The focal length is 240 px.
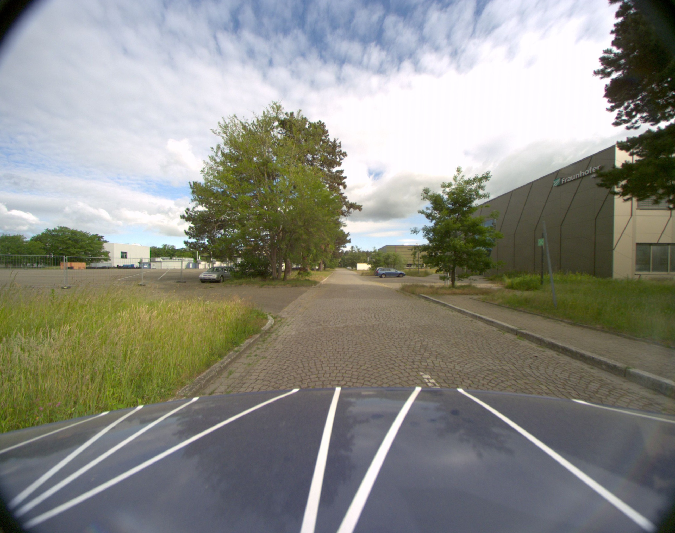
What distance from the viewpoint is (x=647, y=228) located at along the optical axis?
16707mm

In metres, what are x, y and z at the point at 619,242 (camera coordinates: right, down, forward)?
(19.70, -1.84, 16.66)

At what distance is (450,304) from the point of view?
10.0 metres

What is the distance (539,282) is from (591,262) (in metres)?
6.66

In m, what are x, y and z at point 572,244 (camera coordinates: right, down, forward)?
(19.36, -2.04, 19.60)

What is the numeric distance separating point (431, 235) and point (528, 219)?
17164mm

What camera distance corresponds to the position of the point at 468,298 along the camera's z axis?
1189 cm

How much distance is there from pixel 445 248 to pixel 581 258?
563 inches

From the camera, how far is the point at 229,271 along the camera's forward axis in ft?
76.4

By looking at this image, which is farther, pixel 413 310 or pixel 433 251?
pixel 433 251

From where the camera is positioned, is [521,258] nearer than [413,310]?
No

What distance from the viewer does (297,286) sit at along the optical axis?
1782cm

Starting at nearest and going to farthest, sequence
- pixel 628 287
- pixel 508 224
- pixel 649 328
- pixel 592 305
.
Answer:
pixel 649 328 < pixel 592 305 < pixel 628 287 < pixel 508 224

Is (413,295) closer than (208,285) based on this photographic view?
Yes

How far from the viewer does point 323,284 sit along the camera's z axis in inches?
926

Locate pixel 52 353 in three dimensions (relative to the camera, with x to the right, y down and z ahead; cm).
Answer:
(-296, 87, 246)

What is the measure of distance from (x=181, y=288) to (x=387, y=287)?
1531 centimetres

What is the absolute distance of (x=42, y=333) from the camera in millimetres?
3400

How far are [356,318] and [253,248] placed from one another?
57.2ft

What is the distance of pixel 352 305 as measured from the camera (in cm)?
1012

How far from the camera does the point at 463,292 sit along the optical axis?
13.0 m

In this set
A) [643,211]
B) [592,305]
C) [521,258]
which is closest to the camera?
[592,305]

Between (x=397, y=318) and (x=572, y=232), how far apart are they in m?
21.8
